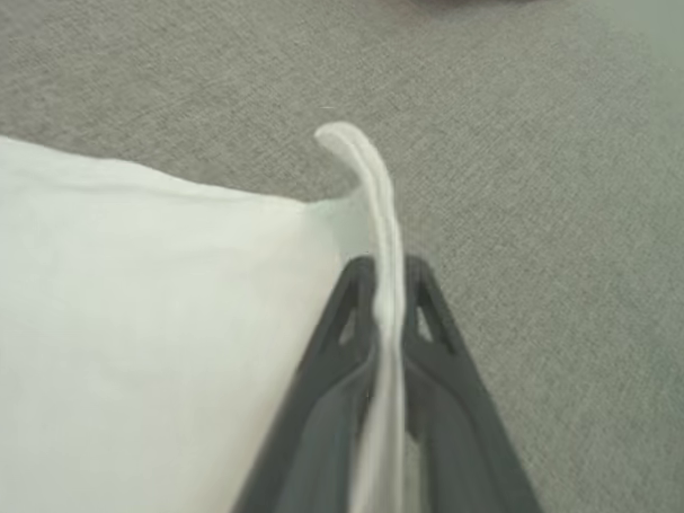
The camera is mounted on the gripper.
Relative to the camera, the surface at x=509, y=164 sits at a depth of 22.4 centimetres.
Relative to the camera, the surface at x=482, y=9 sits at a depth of 29.3 centimetres.
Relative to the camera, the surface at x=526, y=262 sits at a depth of 19.9 centimetres.
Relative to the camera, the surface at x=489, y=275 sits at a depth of 18.8 centimetres.
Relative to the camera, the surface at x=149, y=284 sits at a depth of 14.8 centimetres.
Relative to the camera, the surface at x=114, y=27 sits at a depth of 19.4 centimetres.
